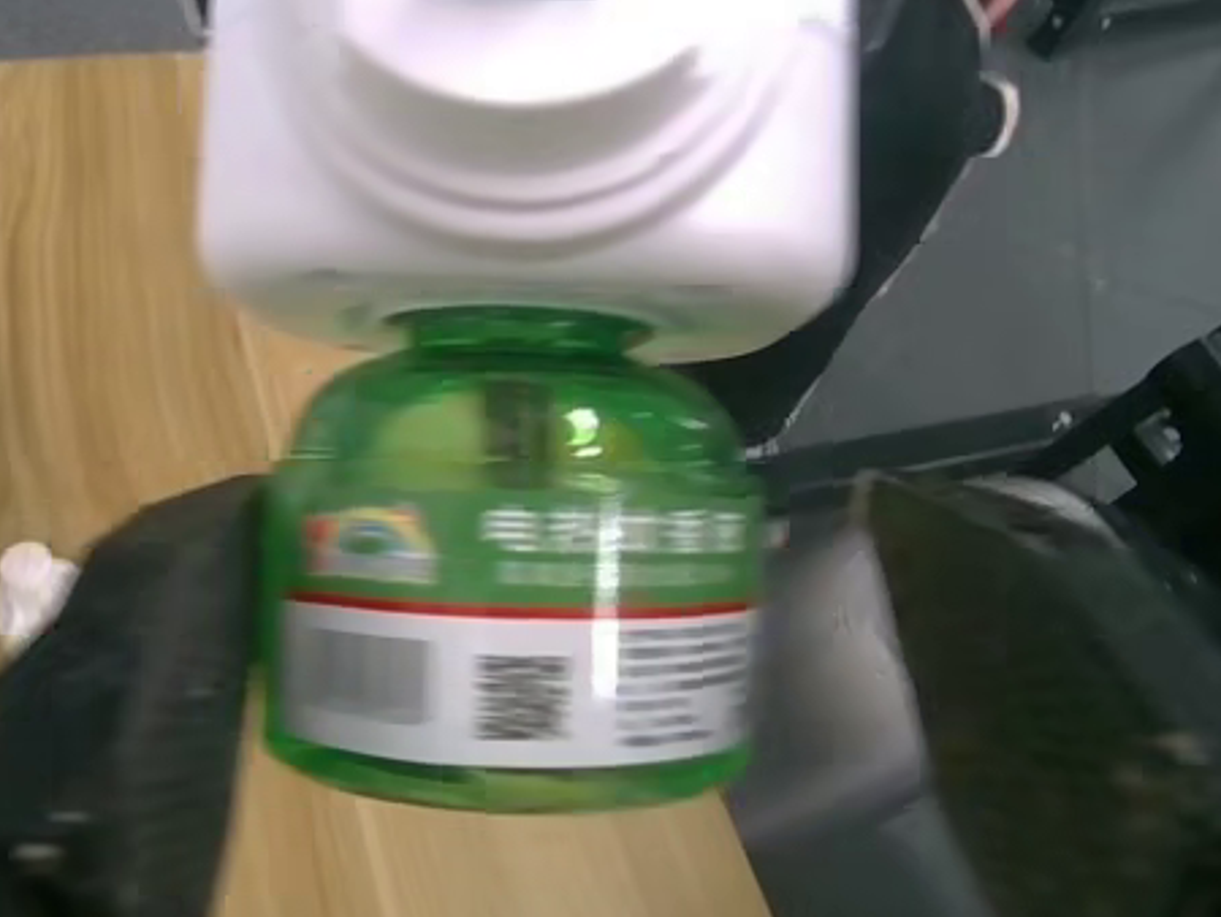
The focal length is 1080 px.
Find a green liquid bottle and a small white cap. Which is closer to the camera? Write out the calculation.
Green liquid bottle: at (514, 606), depth ≈ 7.5 cm
Small white cap: at (25, 581), depth ≈ 26.2 cm
Comparison: 7.5 < 26.2
Closer: green liquid bottle
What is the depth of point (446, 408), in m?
0.079
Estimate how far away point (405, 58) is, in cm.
6.9
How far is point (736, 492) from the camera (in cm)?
8.8
